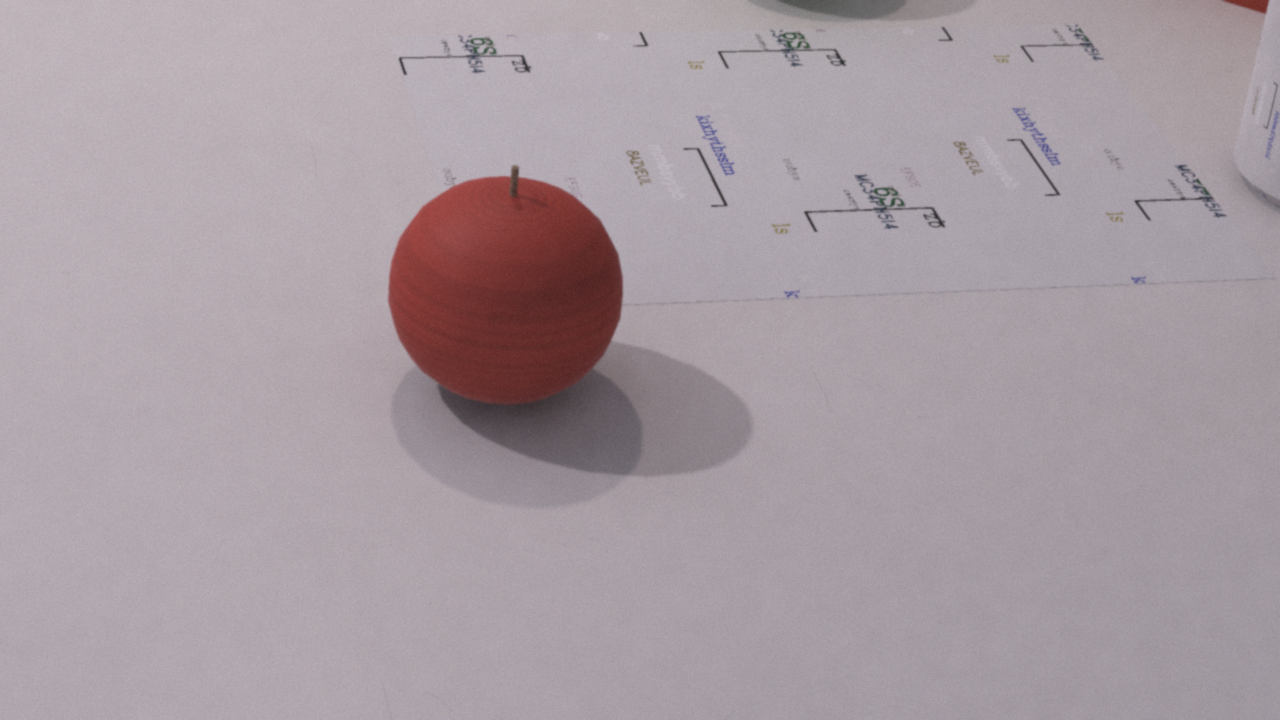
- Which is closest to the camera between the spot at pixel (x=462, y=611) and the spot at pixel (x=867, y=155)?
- the spot at pixel (x=462, y=611)
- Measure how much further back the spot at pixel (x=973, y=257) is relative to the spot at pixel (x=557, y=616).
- approx. 0.201 metres
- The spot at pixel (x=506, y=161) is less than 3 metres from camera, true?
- yes
